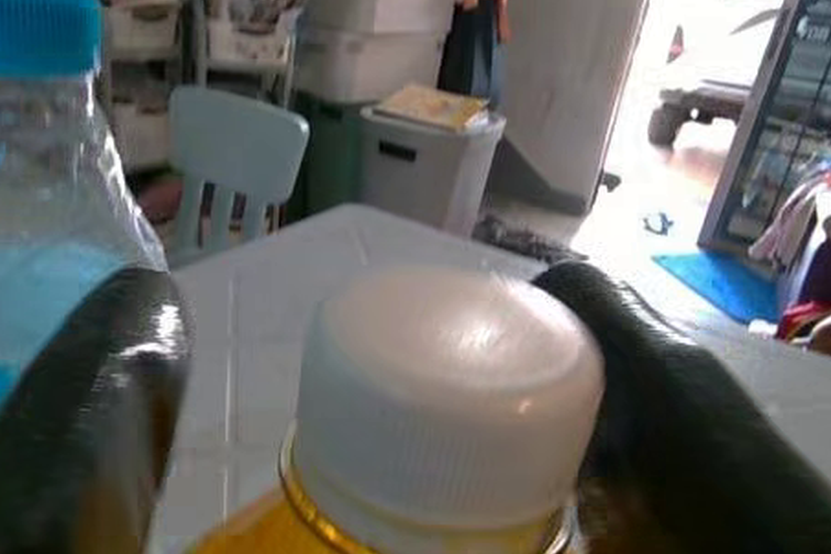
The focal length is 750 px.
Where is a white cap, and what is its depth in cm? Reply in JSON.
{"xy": [450, 395], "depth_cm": 6.5}
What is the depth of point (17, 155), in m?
0.15
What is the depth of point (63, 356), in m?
0.07
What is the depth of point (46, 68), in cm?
15.0
